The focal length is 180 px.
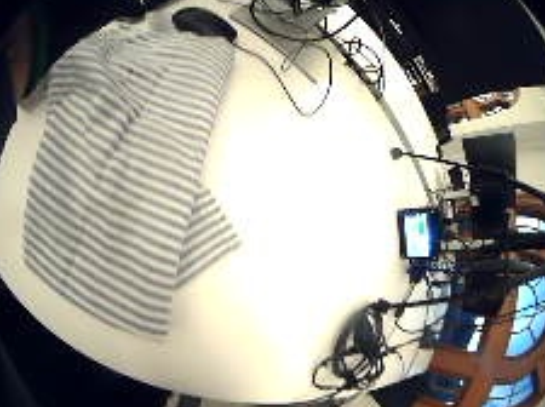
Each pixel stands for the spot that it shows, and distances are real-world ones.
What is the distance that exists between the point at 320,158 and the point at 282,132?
0.259 ft

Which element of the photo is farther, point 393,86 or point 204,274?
point 393,86

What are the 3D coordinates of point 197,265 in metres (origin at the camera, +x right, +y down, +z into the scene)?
(-0.078, 0.063, 0.174)

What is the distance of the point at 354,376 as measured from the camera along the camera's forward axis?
245mm

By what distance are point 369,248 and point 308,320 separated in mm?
193

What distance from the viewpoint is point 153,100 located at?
0.160 meters

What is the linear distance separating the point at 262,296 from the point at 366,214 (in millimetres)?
261

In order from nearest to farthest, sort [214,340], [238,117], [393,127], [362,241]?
[214,340] < [238,117] < [362,241] < [393,127]

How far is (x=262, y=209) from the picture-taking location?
0.748 feet

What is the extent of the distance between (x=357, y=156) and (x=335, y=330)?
339 millimetres

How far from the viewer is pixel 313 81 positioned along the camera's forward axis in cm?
31.8

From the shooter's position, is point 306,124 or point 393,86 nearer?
point 306,124

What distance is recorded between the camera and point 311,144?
29.0 centimetres

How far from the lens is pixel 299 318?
0.231 meters

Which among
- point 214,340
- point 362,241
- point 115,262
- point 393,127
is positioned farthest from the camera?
point 393,127

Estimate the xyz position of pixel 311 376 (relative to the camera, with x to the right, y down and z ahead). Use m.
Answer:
(0.068, 0.297, 0.225)

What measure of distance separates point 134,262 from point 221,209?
0.104m

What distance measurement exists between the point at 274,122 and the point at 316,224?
16.3 centimetres

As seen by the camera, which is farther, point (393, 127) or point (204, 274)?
point (393, 127)

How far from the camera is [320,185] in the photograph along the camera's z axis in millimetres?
287

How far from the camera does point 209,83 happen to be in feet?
0.621

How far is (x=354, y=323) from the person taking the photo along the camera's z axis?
264mm

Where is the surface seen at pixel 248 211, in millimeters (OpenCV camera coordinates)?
(-29, 10, 218)
